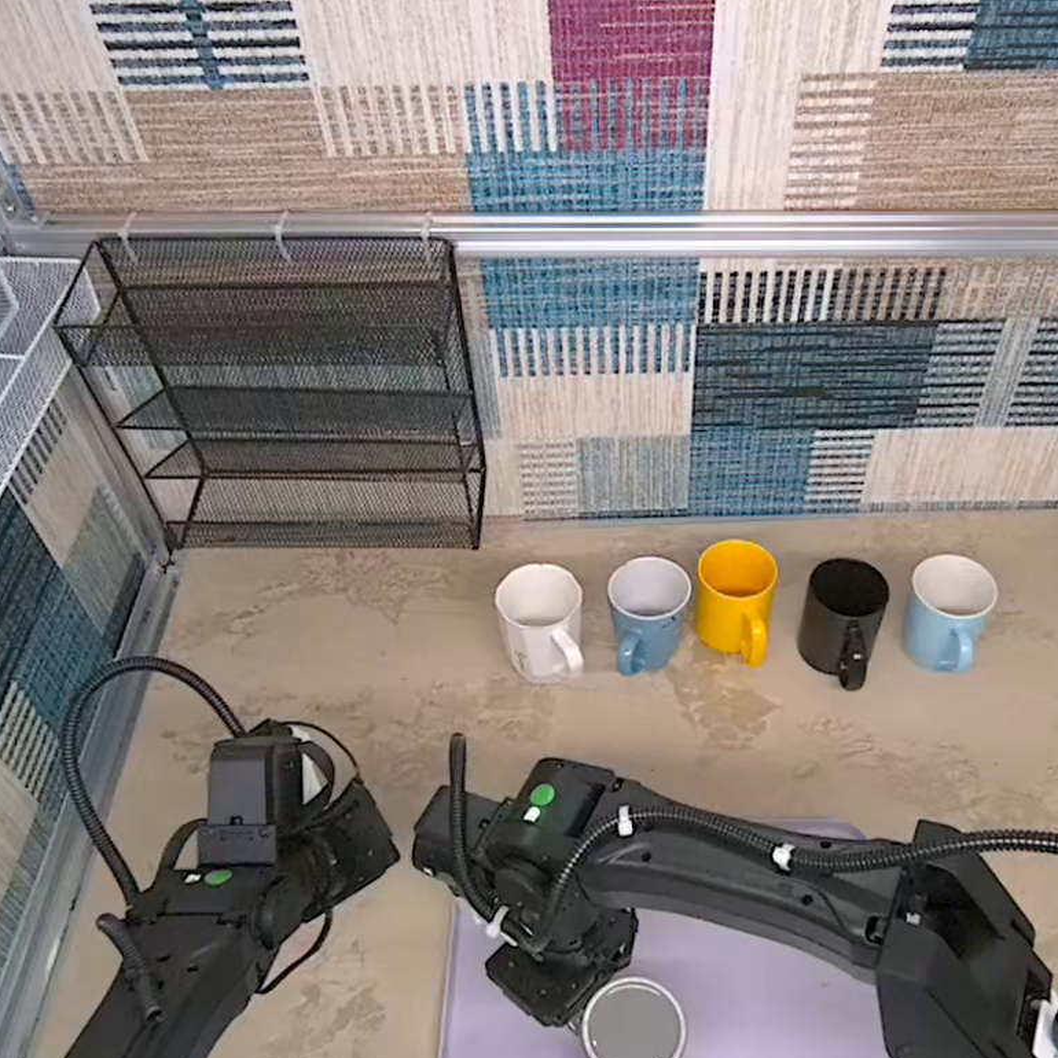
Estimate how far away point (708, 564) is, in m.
1.067
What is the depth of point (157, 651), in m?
1.145
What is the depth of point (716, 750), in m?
1.037
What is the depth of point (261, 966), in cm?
61.4
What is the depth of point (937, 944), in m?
0.512
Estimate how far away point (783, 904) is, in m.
0.545
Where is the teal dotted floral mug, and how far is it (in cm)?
(649, 594), 107.0 cm
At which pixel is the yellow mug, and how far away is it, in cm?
(735, 583), 104.7 cm
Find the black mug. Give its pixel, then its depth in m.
(842, 608), 1.024 m
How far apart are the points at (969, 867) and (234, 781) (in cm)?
44.7
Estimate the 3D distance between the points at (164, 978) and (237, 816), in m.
0.140
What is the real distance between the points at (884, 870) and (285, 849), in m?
0.401
